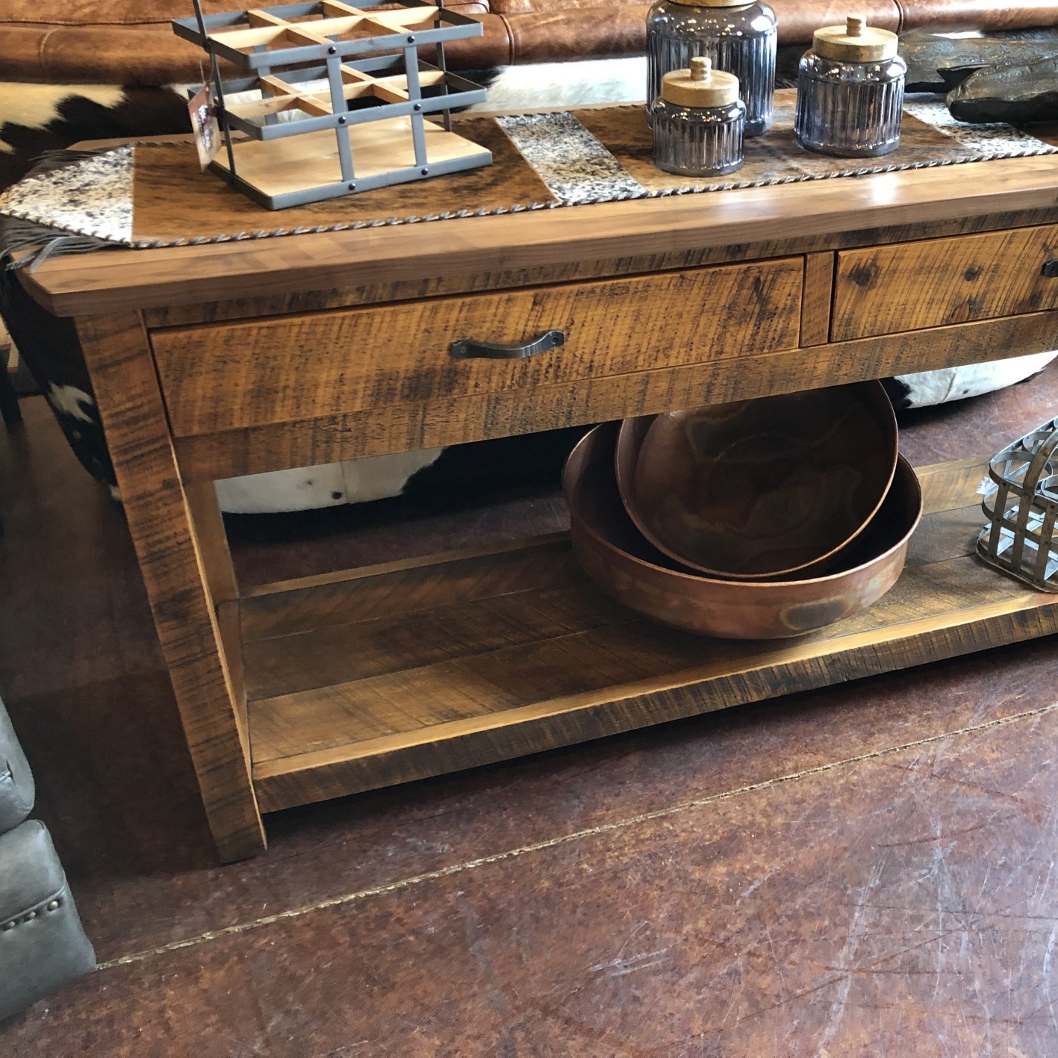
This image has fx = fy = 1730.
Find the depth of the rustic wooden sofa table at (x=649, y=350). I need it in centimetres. 214.5
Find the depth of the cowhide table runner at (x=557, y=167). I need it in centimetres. 221.0
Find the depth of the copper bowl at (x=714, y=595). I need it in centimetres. 241.9
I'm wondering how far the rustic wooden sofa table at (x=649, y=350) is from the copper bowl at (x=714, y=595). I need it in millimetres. 431
